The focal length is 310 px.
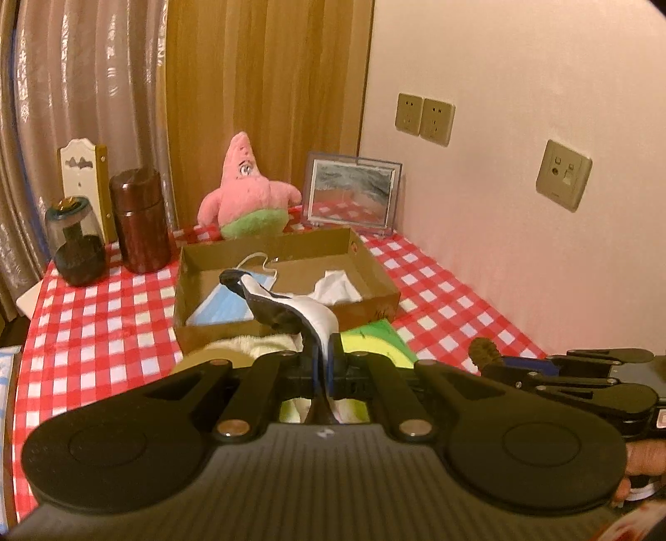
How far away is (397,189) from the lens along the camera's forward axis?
69.0 centimetres

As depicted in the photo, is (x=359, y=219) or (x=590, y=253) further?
(x=359, y=219)

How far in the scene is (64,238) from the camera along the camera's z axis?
1.451 ft

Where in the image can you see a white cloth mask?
[310,310]

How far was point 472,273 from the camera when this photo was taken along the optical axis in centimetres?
58.5

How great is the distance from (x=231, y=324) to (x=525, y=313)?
19.66 inches

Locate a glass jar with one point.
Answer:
(75,241)

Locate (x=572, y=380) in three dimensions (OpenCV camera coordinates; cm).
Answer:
(15.9, 7.5, 14.1)

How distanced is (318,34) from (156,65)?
3.118 ft

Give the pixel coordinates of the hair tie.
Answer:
(483, 350)

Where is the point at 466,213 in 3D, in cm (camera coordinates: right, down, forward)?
(28.3, -10.0, 57.0)

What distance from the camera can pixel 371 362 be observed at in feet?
0.326

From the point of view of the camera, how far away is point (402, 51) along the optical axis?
58.7 centimetres

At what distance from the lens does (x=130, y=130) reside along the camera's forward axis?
44.80 inches

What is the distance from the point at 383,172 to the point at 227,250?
387 millimetres

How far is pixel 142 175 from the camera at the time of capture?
50.1cm

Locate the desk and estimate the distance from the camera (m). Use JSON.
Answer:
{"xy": [104, 316], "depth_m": 0.446}

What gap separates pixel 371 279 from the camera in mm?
557

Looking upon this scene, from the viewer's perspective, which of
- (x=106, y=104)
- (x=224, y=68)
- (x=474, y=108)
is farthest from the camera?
(x=106, y=104)

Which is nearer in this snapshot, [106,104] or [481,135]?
[481,135]

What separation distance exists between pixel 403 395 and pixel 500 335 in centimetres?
51.2
